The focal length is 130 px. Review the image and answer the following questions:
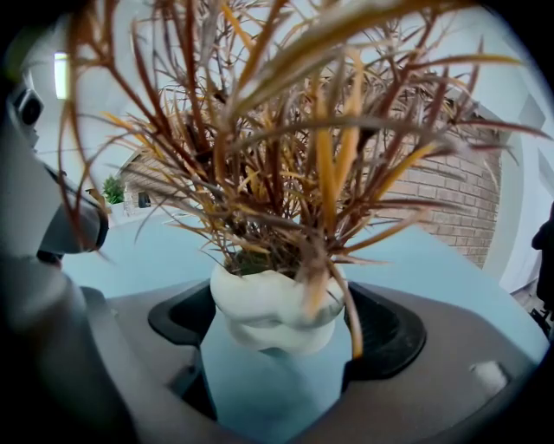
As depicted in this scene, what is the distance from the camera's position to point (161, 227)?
1.231 feet

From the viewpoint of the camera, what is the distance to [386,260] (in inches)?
7.67

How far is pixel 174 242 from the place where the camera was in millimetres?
275

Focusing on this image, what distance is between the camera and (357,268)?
18.3 centimetres
